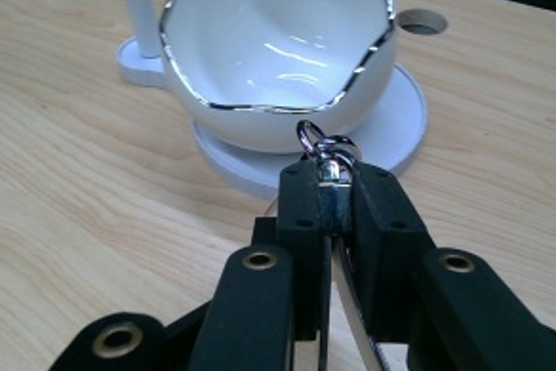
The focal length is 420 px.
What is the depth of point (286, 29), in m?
0.289
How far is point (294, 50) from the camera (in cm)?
29.0
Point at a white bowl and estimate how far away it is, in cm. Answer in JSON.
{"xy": [278, 29], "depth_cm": 29.0}
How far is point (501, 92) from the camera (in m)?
0.328
